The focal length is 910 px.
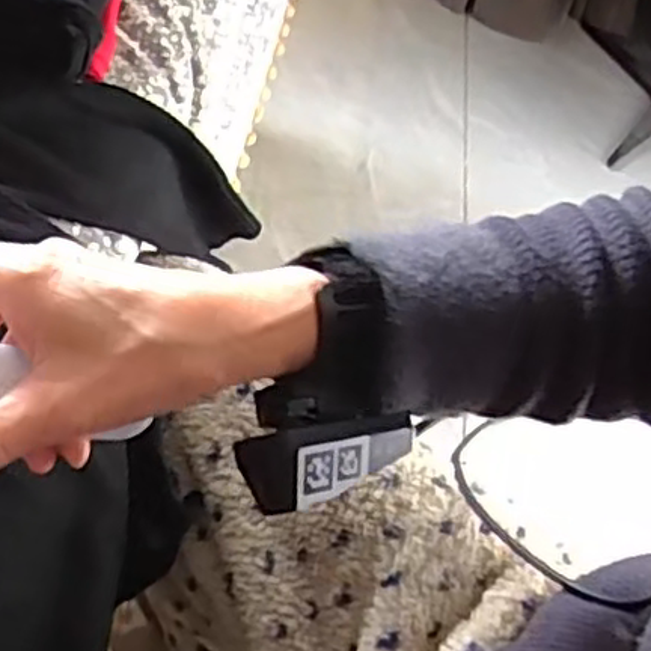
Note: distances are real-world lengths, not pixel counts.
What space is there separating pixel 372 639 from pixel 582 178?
1125 millimetres

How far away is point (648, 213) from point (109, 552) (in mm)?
278

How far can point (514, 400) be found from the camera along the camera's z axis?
0.390m

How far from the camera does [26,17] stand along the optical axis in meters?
0.471

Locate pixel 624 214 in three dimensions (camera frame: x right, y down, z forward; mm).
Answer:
(119, -47, 392)

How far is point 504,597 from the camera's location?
1.642ft

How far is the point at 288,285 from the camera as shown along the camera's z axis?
0.336 meters

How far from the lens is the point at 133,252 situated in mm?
510

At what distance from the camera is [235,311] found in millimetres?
322

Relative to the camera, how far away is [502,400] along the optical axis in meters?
0.387

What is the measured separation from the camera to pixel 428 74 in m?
1.562

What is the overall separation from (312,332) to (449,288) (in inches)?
2.24

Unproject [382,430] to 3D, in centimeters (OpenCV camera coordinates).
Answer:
(2.0, 3.9, 37.3)

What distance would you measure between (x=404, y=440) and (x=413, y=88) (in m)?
1.228

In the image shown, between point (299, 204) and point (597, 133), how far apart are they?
0.550m

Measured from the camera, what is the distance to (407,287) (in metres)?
0.340

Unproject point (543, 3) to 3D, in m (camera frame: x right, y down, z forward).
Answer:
(0.389, -0.587, 1.668)
